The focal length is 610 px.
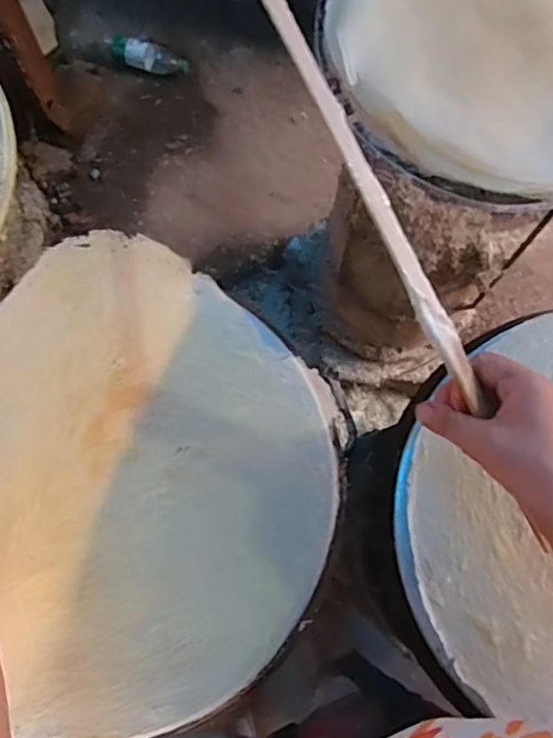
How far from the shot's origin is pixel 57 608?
451mm

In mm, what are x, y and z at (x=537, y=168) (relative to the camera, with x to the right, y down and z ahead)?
(233, -178, 563)

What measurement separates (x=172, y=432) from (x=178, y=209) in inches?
45.59

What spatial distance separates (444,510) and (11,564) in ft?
1.100

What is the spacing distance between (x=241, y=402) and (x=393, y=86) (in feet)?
1.084

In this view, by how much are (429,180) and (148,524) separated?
402 millimetres

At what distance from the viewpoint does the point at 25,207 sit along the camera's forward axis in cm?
70.6

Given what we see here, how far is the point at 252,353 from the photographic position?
518 mm

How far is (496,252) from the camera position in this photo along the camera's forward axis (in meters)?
0.840

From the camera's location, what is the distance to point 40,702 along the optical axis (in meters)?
0.431

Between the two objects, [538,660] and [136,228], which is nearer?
[538,660]

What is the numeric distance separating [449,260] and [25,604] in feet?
2.177

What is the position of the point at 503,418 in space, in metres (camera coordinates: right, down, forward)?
(0.141, 0.032, 0.385)

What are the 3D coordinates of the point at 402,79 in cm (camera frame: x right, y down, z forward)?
(11.8, -27.1, 59.1)

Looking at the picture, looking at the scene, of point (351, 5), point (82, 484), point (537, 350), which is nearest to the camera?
point (82, 484)

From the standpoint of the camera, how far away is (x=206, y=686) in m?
0.440

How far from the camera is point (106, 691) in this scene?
0.451 meters

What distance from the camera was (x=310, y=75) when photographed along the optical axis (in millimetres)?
359

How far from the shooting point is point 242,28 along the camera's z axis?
1786mm

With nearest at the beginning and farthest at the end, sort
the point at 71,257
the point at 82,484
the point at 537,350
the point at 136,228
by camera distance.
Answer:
1. the point at 71,257
2. the point at 82,484
3. the point at 537,350
4. the point at 136,228

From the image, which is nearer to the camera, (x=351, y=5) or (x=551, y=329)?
(x=551, y=329)

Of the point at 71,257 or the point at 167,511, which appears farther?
the point at 167,511

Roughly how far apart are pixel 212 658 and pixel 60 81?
153.8 centimetres
